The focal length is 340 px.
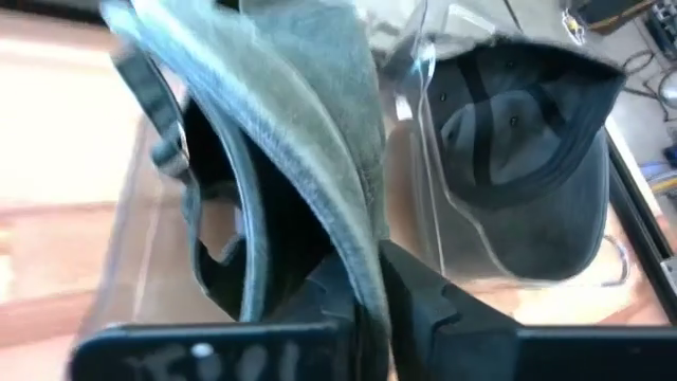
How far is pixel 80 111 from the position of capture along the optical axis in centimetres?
22.3

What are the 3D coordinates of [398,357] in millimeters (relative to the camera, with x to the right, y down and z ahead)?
(14, 39, 82)

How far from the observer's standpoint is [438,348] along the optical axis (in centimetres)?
5.9

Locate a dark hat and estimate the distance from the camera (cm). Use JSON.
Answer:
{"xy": [530, 159], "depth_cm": 28.4}

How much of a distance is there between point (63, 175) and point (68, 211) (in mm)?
23

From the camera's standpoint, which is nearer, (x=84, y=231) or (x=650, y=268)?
(x=84, y=231)

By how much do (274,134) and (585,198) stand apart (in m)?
0.285

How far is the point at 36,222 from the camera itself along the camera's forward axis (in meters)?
0.190

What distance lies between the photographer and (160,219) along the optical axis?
216 millimetres

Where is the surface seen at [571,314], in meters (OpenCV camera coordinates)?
(0.249, 0.130, 0.367)

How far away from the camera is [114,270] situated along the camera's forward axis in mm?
197

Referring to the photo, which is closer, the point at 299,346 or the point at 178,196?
the point at 299,346

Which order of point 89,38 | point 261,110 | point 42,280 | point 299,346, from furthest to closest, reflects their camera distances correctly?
point 89,38 > point 42,280 > point 261,110 > point 299,346

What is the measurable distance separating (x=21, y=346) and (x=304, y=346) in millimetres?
212

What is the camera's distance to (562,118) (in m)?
0.266

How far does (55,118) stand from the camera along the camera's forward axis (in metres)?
0.215

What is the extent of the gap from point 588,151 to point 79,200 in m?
0.357

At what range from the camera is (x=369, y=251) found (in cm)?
7.9
